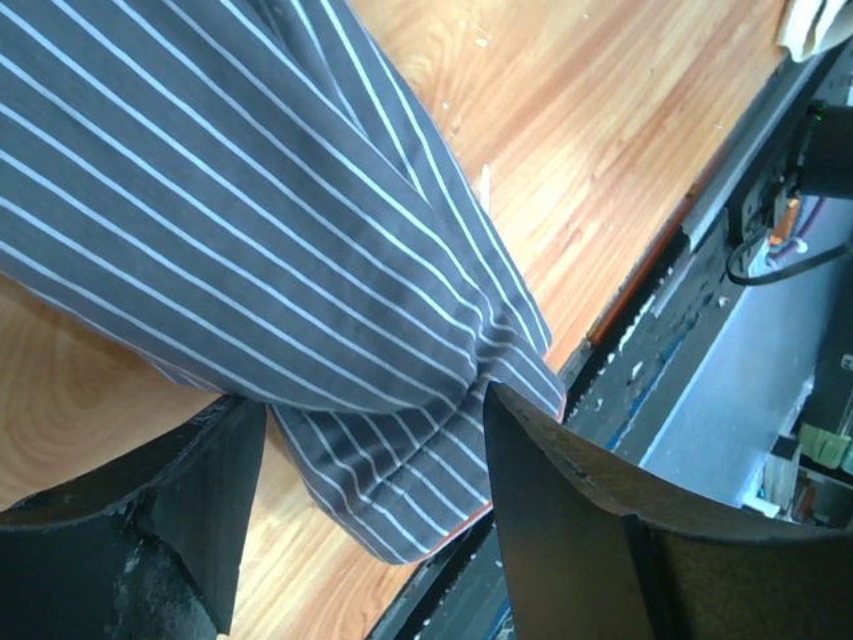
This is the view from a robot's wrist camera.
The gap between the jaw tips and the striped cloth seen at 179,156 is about 2.9 inches.
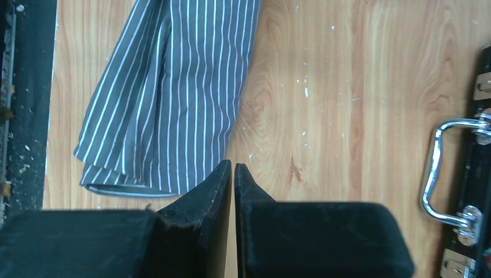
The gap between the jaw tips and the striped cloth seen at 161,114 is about 2.7 inches.
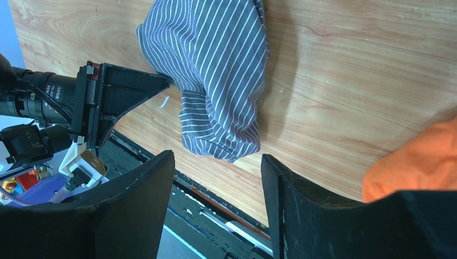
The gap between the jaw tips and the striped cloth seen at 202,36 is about 4.3 inches.
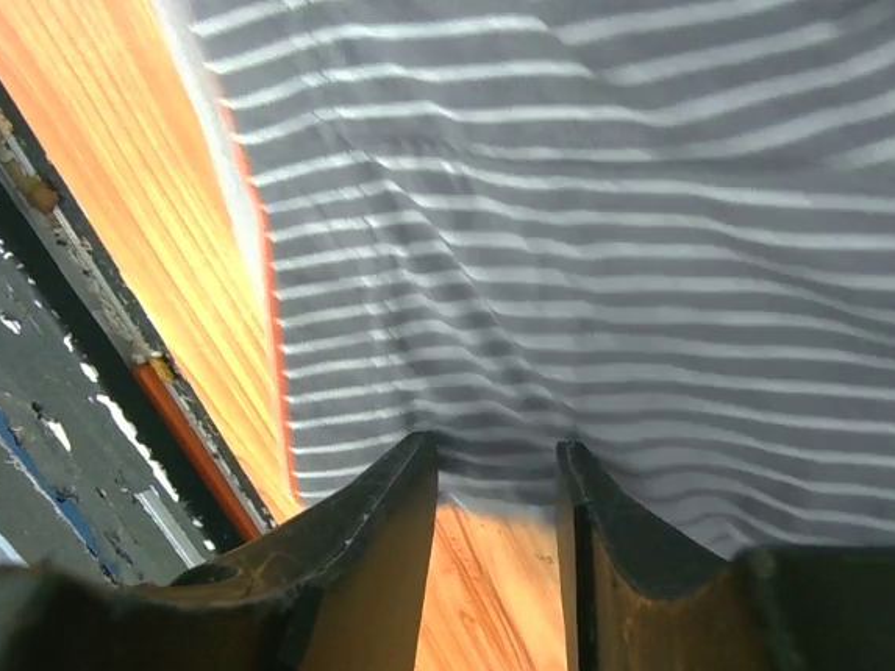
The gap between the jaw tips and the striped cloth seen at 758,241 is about 2.8 inches.
